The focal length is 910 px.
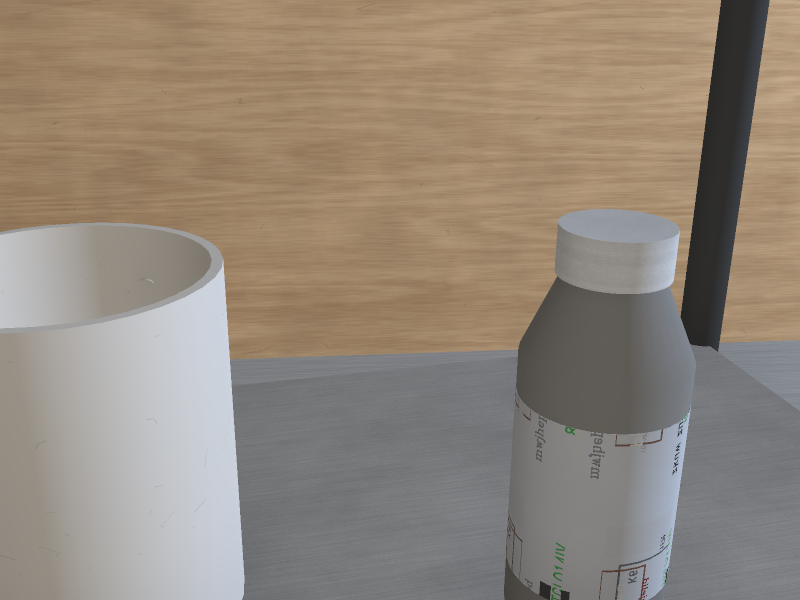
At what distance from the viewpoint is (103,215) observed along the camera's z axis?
73.7 cm

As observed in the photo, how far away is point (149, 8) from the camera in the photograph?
0.684 meters

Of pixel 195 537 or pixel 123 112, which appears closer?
pixel 195 537

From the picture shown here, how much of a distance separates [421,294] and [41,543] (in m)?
0.588

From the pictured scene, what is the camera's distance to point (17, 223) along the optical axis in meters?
0.733

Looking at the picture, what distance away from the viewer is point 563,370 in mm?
225

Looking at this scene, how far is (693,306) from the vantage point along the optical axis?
1.445 ft

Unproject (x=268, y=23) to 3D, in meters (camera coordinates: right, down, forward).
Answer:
(-0.101, -0.212, 0.696)

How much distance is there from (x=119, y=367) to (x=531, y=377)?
101 millimetres

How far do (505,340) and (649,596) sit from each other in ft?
1.863

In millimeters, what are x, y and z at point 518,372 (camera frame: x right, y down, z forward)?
(32, 19, 243)

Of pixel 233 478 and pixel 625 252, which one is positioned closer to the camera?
pixel 625 252

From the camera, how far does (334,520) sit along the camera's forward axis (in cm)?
30.7

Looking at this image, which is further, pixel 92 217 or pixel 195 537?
pixel 92 217

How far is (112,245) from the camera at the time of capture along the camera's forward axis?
0.890 ft

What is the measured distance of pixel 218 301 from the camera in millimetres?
232

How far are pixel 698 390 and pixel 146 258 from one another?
0.250m

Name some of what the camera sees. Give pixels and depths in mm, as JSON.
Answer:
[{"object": "mug", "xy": [116, 417], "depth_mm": 209}]
